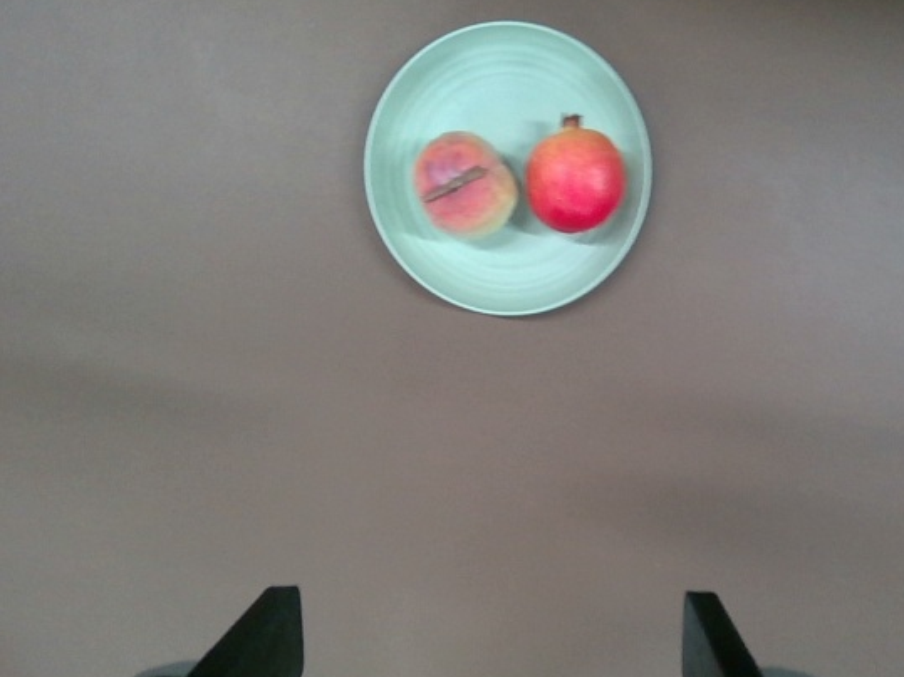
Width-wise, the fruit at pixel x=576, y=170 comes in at 75 mm.
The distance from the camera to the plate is 519 mm.
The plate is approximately 229 mm in width.
